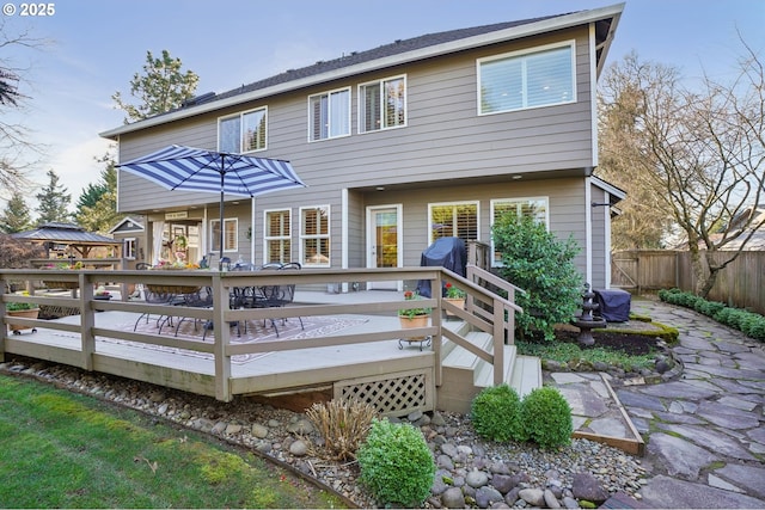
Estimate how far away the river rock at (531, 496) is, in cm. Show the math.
Opposite edges: (518, 495), (543, 495)
Real span ≈ 17.5 cm
Apparent span = 543 - 518 = 25 px
Focal length ≈ 350 px
Distance = focal length * real span / apparent span = 350 * 17.5 / 25 = 245.0 cm
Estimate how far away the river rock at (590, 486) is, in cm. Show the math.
Opposite edges: (571, 491), (607, 491)
Real span ≈ 25.6 cm
Apparent span = 607 - 571 = 36 px
Distance = focal length * real span / apparent span = 350 * 25.6 / 36 = 248.9 cm
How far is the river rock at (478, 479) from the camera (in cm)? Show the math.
Opposite edges: (465, 478), (488, 478)
Real span ≈ 17.0 cm
Apparent span = 488 - 465 = 23 px
Distance = focal length * real span / apparent span = 350 * 17.0 / 23 = 258.7 cm
